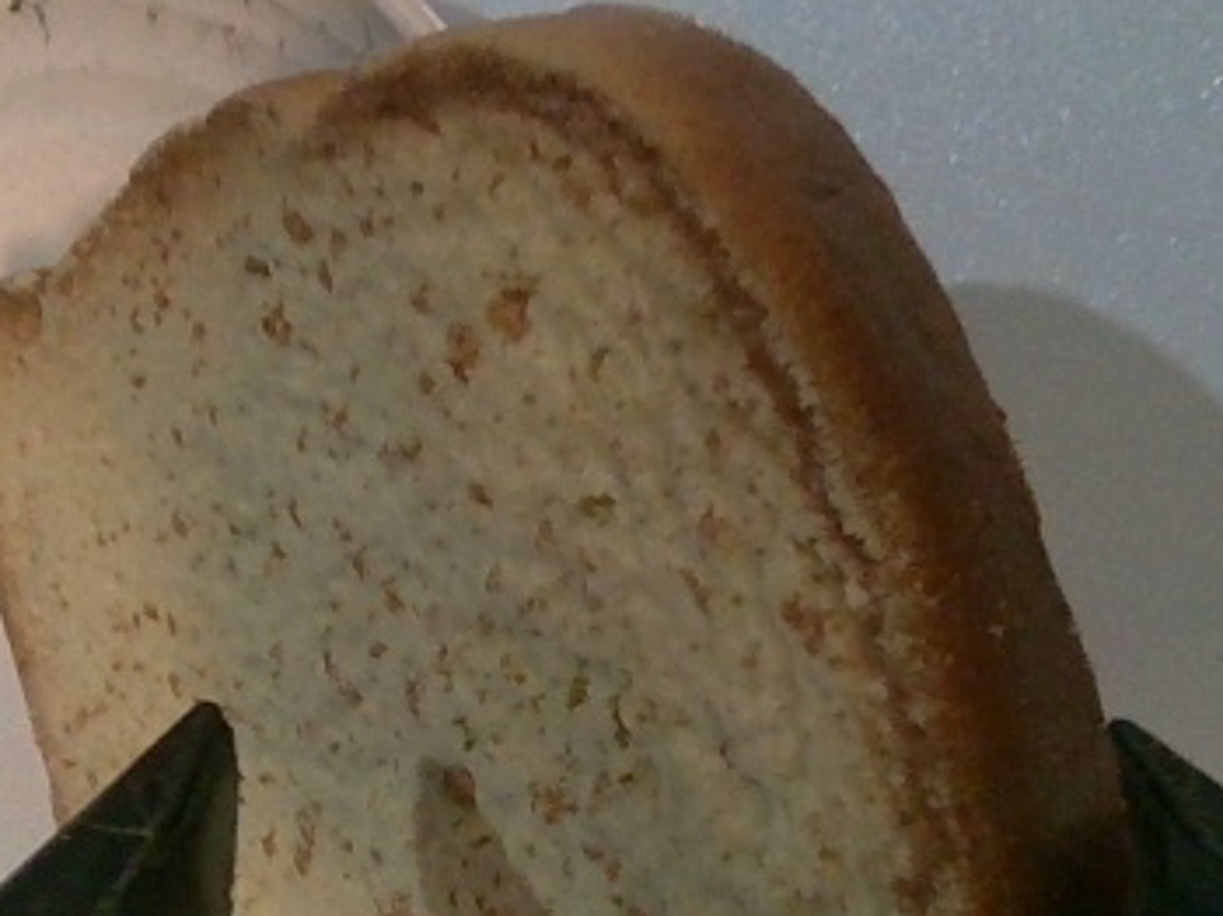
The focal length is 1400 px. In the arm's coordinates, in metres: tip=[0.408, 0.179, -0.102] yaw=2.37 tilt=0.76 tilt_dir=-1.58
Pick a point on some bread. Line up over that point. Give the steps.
Bread: pixel (536, 645)
Where the gripper would land: (644, 761)
Error right in the image ≈ -0.008 m
Error up in the image ≈ 0.009 m
Image right, in the arm's axes = (cos(yaw), sin(yaw)) = (cos(2.37), sin(2.37)) = (-0.717, 0.697)
Image up, in the arm's axes = (-sin(yaw), cos(yaw)) = (-0.697, -0.717)
Move = error right × image right + error up × image up = -0.008 × (-0.717, 0.697) + 0.009 × (-0.697, -0.717) = (-0.001, -0.012) m
New position = tip + move = (0.408, 0.179) + (-0.001, -0.012) = (0.407, 0.167) m
Distance to move = √((-0.001)² + (-0.012)²) = 0.012 m
Already lined up (within 0.02 m)? 0.012 < 0.02, so yes
